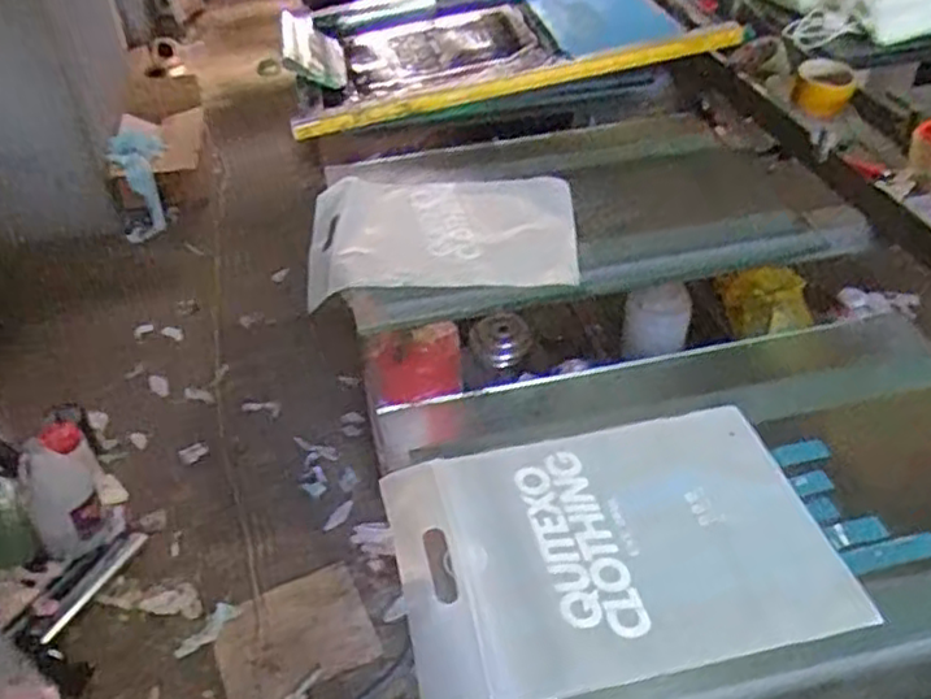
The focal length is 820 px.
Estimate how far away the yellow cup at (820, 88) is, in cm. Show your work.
Edge pixels: (792, 87), (857, 87)
Real span ~ 10.3 cm
Apparent span = 857 - 792 = 65 px
Depth = focal length * real span / apparent span = 820 * 10.3 / 65 = 129.9 cm
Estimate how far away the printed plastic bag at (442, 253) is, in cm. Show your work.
Edge pixels: (308, 251), (575, 223)
Real span ~ 37.3 cm
Apparent span = sqrt((575 - 308)**2 + (251 - 223)**2) = 268 px
Depth = focal length * real span / apparent span = 820 * 37.3 / 268 = 114.1 cm
